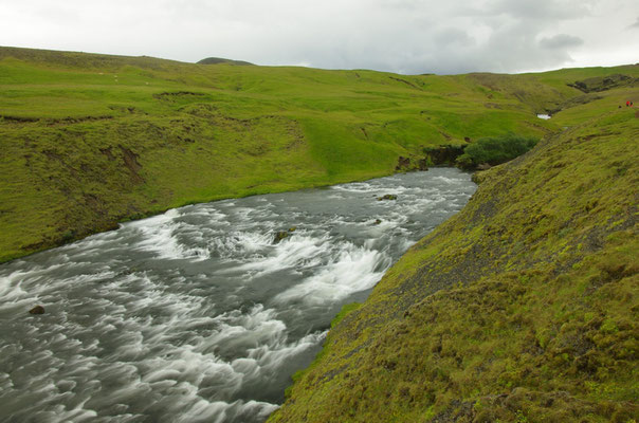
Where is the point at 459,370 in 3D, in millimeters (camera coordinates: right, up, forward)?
(3284, -3730, 8266)

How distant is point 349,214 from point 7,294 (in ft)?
105

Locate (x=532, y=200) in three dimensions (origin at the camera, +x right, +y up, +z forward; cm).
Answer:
(909, 47, 1505)

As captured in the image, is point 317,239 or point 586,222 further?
point 317,239

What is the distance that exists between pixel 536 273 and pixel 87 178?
54.1m

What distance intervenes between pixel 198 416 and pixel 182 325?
7619mm

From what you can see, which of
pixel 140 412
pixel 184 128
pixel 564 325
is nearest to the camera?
pixel 564 325

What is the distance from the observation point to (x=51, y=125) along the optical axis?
54688mm

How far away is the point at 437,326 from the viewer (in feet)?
32.0

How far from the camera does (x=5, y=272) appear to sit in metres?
31.5

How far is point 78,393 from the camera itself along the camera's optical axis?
1652cm

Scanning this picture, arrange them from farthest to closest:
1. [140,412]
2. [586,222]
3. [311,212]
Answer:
[311,212]
[140,412]
[586,222]

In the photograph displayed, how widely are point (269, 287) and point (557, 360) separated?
20570mm

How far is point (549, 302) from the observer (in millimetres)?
8445

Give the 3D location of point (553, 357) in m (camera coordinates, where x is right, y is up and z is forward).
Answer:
(4.67, -2.92, 7.03)

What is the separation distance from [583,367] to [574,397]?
0.80m

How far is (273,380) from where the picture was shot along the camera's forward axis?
16234mm

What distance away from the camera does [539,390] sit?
655cm

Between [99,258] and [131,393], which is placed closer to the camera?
[131,393]

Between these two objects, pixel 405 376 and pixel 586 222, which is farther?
pixel 586 222

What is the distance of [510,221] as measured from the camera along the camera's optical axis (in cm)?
1435

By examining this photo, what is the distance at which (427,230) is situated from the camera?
32625 millimetres

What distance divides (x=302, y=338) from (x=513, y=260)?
452 inches
